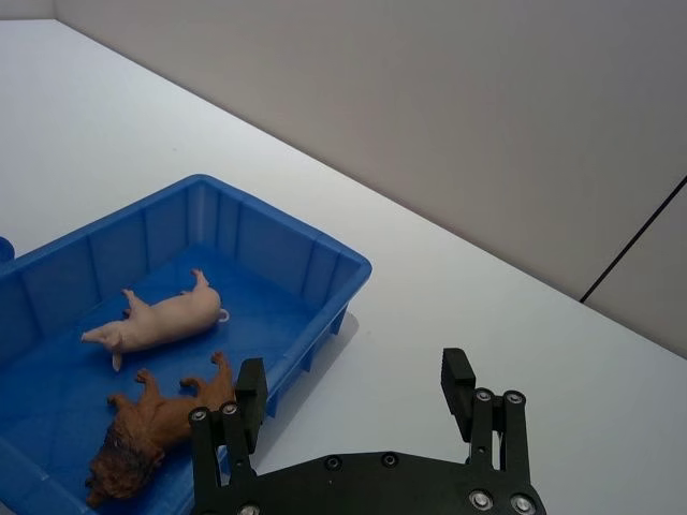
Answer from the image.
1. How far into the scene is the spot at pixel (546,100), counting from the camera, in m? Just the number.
0.417
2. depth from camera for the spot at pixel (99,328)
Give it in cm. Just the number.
28.2
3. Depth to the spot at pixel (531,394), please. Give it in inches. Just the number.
14.4
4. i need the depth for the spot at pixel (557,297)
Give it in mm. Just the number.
470
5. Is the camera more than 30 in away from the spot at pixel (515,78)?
Nope.
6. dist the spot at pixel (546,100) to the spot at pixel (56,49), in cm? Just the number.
69.2
